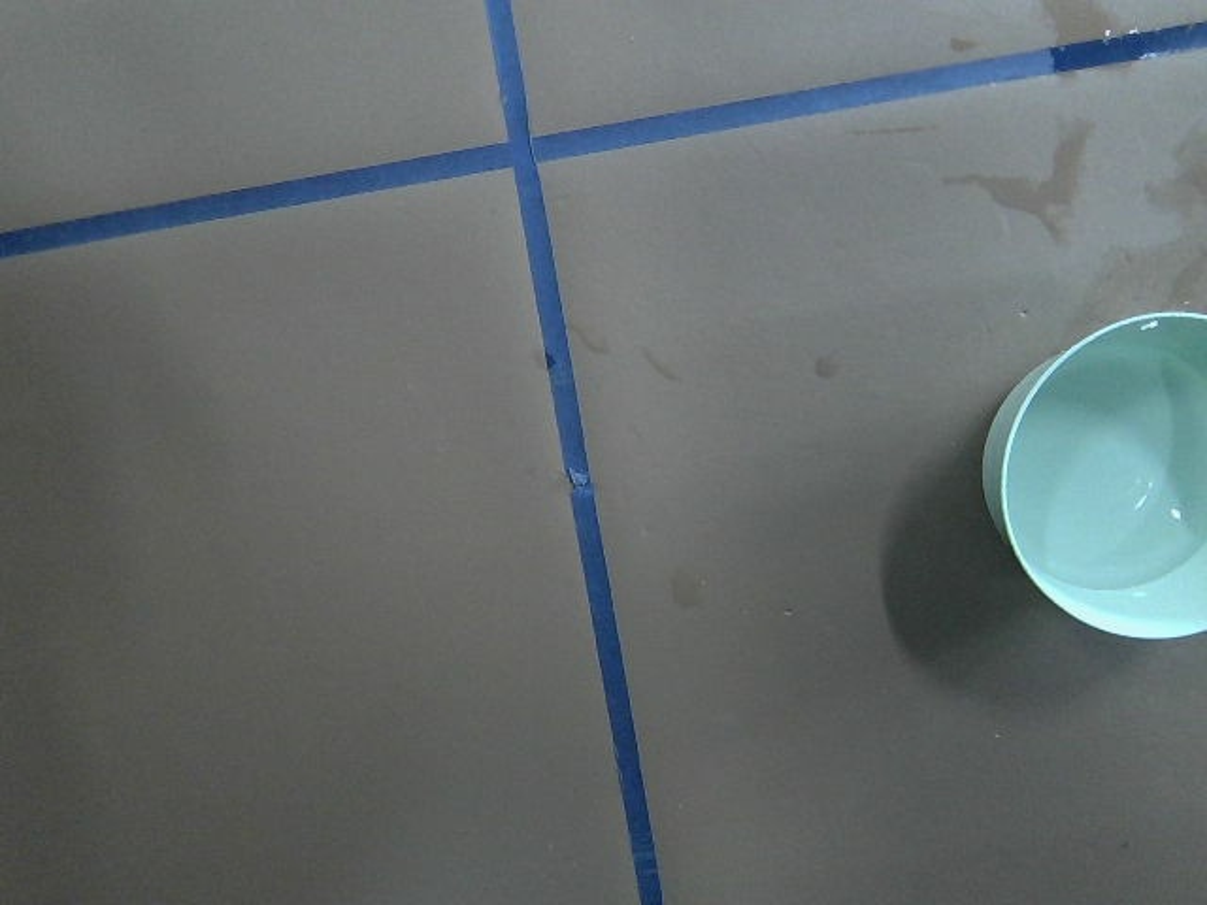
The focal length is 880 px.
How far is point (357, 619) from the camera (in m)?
0.368
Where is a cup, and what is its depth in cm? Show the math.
Pixel: (1096, 447)
Edge pixels: (1094, 334), (1094, 625)
Apparent span = 625 - 334 = 291 px
Physical span: about 11.4 cm
Distance = focal length * physical span / apparent span = 880 * 11.4 / 291 = 34.5 cm
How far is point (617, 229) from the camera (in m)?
0.352
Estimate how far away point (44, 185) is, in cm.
35.1
